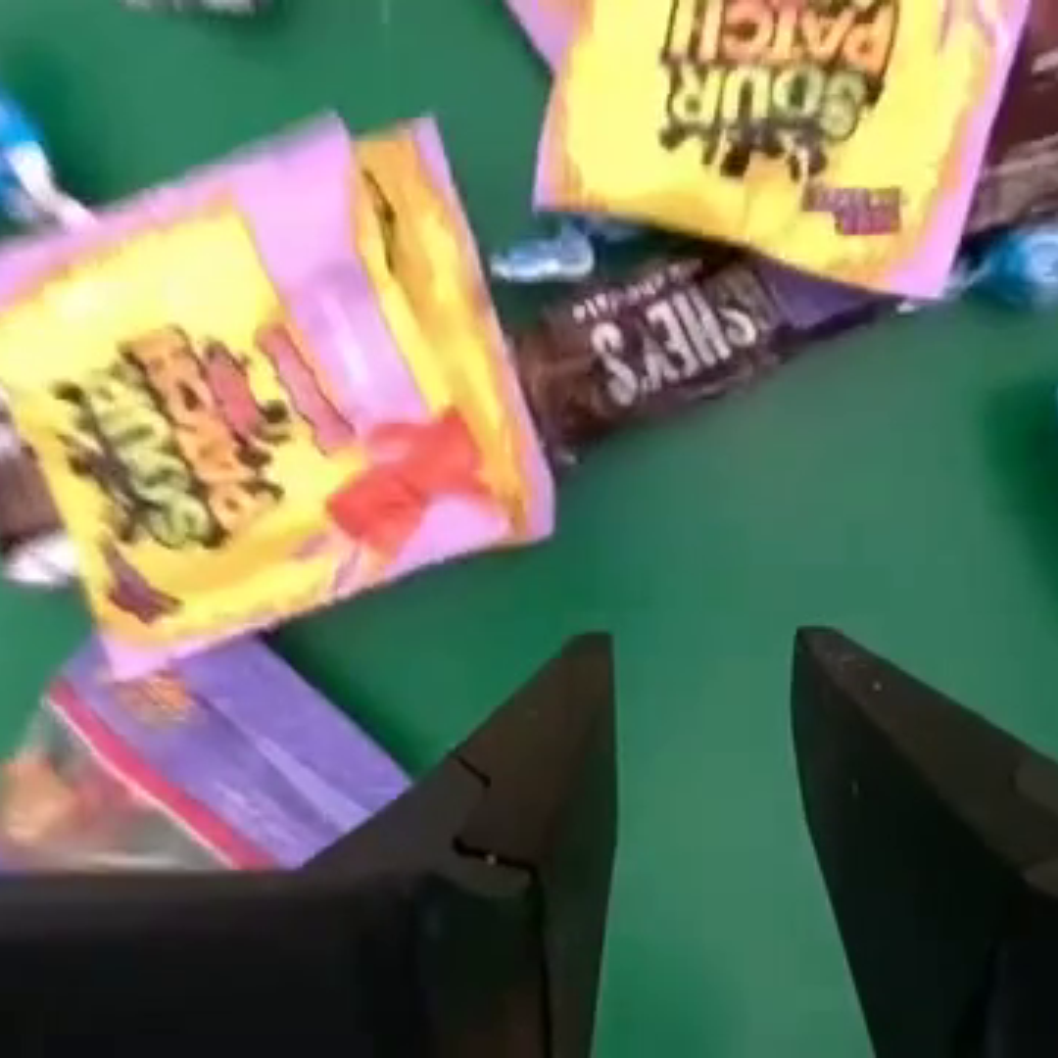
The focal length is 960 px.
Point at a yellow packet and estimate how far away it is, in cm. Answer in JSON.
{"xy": [768, 127], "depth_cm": 16.2}
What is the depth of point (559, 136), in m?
0.166
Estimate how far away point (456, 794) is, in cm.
6.8
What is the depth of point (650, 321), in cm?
17.2
